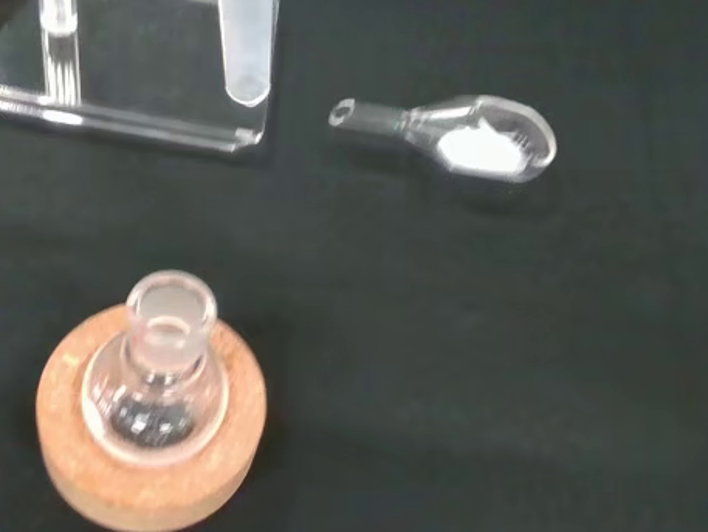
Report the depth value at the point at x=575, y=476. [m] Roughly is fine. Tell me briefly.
The point at x=575, y=476 has a depth from the camera of 0.38 meters.

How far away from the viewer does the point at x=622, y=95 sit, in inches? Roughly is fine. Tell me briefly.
From the lens, the point at x=622, y=95 is about 20 inches away.

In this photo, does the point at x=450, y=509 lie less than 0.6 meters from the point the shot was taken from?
yes

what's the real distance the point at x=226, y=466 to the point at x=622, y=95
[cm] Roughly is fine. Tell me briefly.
The distance from the point at x=226, y=466 to the point at x=622, y=95 is 30 centimeters.

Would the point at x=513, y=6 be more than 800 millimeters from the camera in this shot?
no

